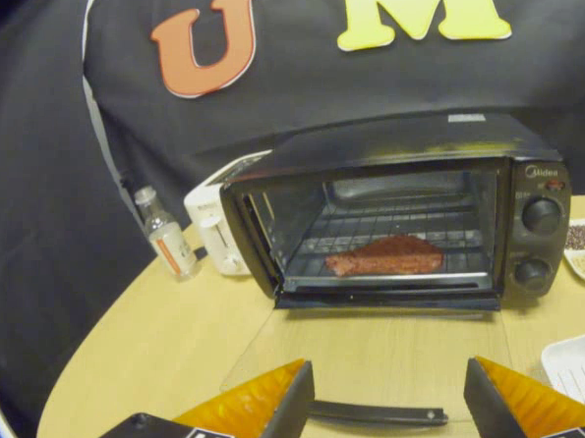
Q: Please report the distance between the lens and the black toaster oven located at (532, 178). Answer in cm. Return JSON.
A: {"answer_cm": 19.5}
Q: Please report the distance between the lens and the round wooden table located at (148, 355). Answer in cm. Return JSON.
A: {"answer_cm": 39.9}
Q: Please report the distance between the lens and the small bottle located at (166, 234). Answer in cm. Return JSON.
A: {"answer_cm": 51.8}
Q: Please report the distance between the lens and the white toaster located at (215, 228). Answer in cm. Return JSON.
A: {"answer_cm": 45.2}
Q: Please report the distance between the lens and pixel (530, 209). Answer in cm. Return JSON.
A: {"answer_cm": 20.6}
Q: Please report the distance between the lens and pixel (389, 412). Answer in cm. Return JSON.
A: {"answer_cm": 19.0}
